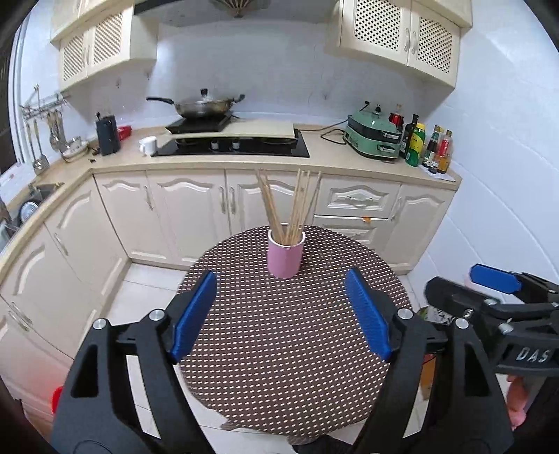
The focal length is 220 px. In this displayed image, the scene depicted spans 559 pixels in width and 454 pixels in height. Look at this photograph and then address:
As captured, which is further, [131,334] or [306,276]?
[306,276]

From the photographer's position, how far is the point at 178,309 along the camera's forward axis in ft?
0.274

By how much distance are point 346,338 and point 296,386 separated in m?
0.146

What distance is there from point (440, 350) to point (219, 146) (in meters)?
1.008

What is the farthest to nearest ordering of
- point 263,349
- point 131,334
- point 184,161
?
point 184,161
point 263,349
point 131,334

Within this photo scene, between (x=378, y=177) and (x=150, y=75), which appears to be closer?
(x=378, y=177)

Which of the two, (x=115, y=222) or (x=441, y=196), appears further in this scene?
(x=115, y=222)

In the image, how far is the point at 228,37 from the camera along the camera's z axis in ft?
3.030

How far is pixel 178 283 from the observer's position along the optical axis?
3.991 ft

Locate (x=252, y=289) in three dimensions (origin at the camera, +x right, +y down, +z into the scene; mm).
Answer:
(-64, 168, 470)

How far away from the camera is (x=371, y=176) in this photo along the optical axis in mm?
872

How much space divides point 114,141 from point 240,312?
1.190 meters

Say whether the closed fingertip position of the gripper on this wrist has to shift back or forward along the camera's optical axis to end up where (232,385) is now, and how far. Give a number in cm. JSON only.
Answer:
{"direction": "forward", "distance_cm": 15.8}

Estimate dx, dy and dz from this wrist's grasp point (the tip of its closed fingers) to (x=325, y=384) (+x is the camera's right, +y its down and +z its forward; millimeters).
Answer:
(81, 273, 168)

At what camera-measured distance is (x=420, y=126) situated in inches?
34.54

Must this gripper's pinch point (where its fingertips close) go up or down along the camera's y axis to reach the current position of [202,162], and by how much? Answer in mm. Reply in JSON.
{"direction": "up", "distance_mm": 255}

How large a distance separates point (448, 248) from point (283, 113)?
1.286 meters

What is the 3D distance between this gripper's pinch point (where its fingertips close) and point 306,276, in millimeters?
402

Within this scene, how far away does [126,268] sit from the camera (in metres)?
1.183

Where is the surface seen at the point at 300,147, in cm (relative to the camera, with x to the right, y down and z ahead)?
(9.6, -32.4, 98.9)

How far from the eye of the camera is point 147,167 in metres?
0.832

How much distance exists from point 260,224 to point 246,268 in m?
0.525

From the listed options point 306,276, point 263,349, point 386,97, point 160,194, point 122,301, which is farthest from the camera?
point 386,97

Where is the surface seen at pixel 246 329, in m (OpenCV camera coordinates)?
(-0.070, 0.229, 0.387)

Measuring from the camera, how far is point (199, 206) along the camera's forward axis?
3.202ft

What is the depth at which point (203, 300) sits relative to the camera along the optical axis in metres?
0.101

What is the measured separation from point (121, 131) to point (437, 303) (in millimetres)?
1674
